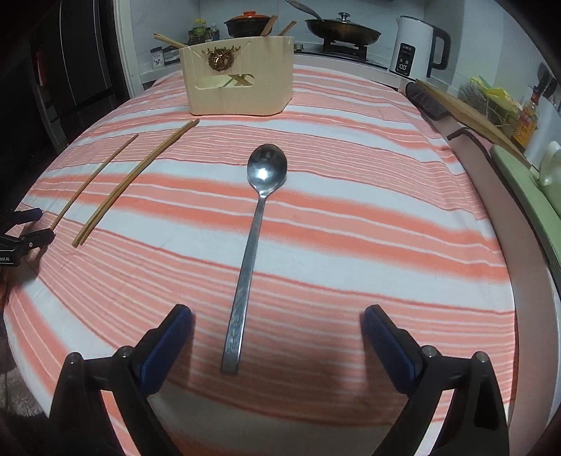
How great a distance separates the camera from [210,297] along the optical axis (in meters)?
0.124

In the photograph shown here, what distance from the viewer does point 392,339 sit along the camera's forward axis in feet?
0.249

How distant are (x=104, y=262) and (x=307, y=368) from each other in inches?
6.65

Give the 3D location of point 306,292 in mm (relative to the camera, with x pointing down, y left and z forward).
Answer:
(30, -18, 126)

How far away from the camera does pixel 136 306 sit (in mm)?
117

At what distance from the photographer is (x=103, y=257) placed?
0.137 m

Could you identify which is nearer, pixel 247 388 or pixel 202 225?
pixel 247 388

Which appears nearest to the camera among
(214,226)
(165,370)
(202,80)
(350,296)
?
(165,370)

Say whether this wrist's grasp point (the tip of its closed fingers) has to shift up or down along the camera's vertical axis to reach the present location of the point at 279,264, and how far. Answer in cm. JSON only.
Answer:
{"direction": "up", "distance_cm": 2.3}

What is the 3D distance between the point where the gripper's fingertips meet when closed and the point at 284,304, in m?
0.008

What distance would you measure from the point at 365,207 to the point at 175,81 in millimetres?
735

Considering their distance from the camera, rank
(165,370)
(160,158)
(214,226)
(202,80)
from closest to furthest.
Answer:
(165,370) → (214,226) → (160,158) → (202,80)

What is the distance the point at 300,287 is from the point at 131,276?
0.394ft

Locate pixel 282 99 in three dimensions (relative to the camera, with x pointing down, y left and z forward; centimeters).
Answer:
(-21.4, -0.9, 27.2)

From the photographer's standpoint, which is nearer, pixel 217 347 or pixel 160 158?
pixel 217 347

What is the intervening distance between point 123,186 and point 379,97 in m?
0.518

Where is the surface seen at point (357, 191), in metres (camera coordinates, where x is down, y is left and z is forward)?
(-0.045, -0.071, 0.177)

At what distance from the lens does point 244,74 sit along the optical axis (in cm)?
22.4

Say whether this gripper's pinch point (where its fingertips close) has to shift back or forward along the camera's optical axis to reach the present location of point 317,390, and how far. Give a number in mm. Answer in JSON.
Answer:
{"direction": "back", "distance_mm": 37}

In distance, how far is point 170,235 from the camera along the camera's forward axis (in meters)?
0.150

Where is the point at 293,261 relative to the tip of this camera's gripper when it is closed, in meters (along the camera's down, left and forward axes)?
(-0.024, -0.010, 0.010)

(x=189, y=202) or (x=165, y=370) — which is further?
(x=189, y=202)

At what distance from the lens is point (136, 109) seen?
368mm

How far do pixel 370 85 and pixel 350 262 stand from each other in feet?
1.940

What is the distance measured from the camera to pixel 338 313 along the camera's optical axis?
118mm

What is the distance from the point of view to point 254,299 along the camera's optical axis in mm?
124

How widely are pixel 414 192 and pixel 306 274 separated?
145mm
